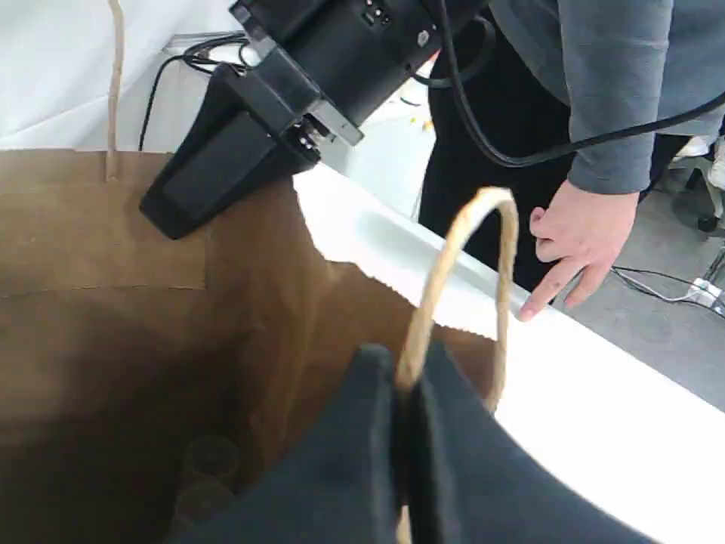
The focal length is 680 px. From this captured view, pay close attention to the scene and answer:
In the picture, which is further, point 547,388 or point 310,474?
point 547,388

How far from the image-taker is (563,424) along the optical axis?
587 millimetres

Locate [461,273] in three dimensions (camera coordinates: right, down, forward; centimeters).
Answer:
(10.8, 0.1, 74.5)

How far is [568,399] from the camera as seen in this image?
61.4 centimetres

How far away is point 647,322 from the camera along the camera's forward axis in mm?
2182

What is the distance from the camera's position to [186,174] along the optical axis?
0.287 m

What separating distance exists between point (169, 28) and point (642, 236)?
2.034 meters

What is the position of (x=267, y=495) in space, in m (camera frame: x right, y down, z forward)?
(-0.010, 0.023, 0.072)

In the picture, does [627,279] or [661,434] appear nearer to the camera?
[661,434]

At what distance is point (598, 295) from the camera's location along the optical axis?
225.8 centimetres

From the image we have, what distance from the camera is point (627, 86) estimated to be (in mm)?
527

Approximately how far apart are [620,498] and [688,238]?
2.545m

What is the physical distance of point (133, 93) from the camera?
138.7cm

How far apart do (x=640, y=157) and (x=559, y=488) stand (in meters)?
0.540

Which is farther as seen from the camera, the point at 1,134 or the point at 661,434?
the point at 1,134

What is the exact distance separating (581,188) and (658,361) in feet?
5.347

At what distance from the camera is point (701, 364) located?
6.752 feet

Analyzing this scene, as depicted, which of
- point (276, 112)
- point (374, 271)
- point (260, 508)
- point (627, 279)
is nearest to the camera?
point (260, 508)

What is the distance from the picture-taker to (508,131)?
2.514 ft

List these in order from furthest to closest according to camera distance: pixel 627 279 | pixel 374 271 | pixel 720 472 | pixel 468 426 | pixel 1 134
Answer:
pixel 627 279 > pixel 1 134 > pixel 374 271 > pixel 720 472 > pixel 468 426

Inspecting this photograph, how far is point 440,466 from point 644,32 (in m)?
0.516

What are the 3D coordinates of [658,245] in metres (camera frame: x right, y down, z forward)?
(1.177, -0.106, 2.667)

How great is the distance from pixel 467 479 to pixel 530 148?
28.83 inches
